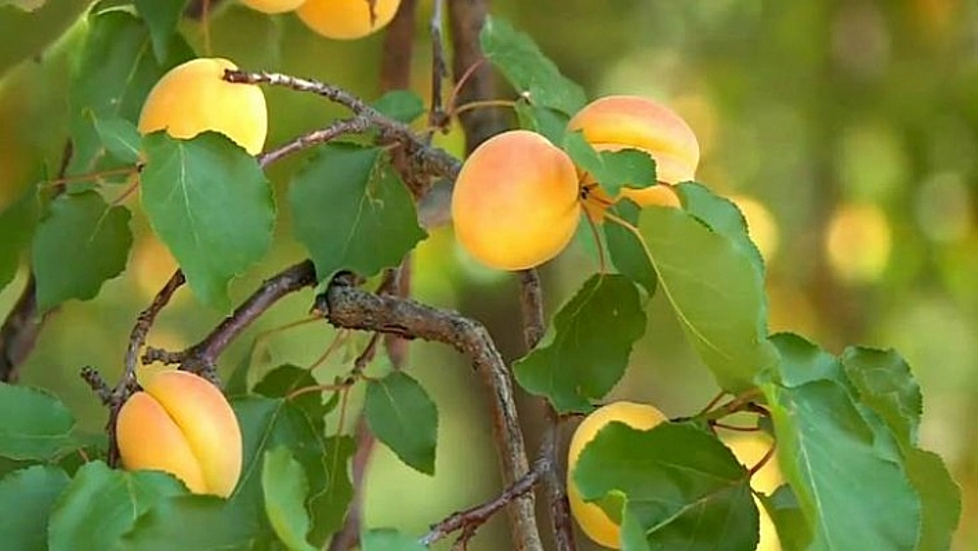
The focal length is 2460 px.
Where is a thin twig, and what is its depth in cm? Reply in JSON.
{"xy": [134, 358], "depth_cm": 82.4}
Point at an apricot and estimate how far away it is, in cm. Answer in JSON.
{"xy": [515, 200], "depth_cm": 83.4}
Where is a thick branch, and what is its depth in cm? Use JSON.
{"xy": [238, 319], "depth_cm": 90.4}
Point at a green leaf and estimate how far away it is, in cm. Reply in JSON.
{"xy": [710, 294], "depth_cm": 80.2}
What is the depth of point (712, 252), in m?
0.797
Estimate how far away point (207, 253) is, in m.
0.845
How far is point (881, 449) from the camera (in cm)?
79.8
